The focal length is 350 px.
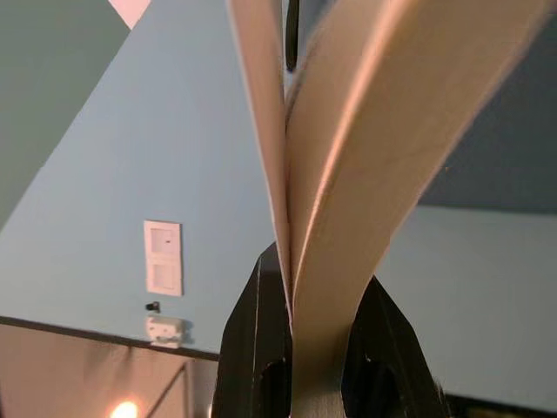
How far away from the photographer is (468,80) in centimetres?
5.1

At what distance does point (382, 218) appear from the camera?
59 mm

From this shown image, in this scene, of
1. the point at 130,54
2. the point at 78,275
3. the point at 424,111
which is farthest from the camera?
the point at 78,275

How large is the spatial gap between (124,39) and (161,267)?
48.9 centimetres

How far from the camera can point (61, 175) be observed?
82.8cm

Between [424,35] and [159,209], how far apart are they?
780 mm

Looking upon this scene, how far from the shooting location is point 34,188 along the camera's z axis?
856 millimetres

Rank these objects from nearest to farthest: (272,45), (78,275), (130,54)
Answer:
(272,45) < (130,54) < (78,275)

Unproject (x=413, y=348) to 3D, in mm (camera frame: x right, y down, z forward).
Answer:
(25, 27, 66)

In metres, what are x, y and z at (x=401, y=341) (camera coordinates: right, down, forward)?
(0.023, 0.026, 0.067)

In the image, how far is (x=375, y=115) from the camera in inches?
2.11

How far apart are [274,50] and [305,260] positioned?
0.05 meters

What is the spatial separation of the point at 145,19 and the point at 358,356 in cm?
78.6

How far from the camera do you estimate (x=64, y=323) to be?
931 millimetres

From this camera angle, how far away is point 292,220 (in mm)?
67

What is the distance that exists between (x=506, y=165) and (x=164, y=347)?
0.81 m

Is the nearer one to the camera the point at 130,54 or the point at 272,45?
the point at 272,45

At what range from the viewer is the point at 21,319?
3.184 ft

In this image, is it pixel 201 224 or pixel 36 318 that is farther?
pixel 36 318

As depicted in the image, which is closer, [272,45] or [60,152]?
[272,45]

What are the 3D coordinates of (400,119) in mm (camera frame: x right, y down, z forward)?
(19, -13, 54)

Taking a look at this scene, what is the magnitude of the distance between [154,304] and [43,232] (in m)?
0.34

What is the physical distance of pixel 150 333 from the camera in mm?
867
